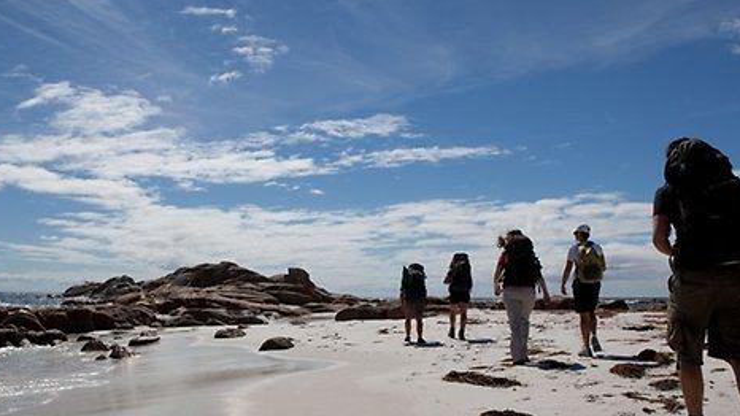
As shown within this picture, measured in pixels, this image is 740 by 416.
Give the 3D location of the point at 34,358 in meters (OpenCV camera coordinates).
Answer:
(-9.37, 4.20, 20.18)

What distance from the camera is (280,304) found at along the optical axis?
162 feet

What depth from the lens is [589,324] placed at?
1185cm

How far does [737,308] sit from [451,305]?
1222 centimetres

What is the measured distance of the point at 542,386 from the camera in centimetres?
868

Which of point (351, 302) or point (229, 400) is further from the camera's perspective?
point (351, 302)

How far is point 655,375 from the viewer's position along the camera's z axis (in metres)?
8.92

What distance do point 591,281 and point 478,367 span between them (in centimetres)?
234

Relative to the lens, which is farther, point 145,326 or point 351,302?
point 351,302

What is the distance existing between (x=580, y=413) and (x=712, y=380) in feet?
6.40

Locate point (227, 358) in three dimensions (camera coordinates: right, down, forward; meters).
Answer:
(-3.27, 3.44, 16.87)

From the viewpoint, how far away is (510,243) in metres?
11.7

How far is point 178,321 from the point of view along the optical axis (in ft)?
117

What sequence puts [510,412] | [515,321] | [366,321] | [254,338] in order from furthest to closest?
[366,321] → [254,338] → [515,321] → [510,412]

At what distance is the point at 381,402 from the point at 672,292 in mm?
4059

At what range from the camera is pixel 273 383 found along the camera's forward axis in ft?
37.4

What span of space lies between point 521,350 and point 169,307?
35467 mm

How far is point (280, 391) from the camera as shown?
10450mm

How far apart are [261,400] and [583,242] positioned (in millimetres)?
5709

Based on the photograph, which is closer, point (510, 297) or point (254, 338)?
point (510, 297)

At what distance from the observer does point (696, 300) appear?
5.22 metres

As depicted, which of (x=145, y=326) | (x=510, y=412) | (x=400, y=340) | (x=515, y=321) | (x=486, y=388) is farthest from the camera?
(x=145, y=326)

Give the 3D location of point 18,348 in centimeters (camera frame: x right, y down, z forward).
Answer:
(-1186, 475, 2433)
